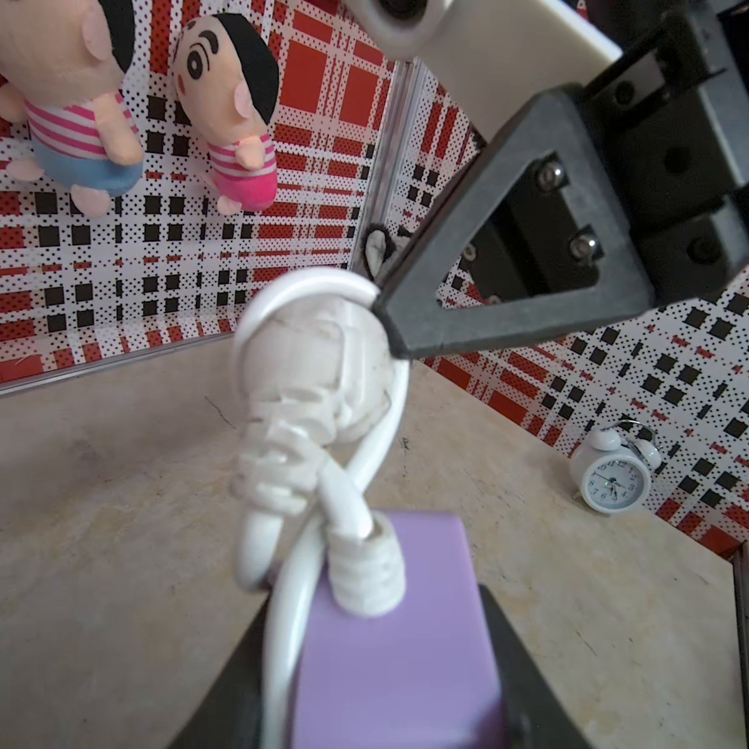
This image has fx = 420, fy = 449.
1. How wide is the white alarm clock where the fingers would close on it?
4.1 inches
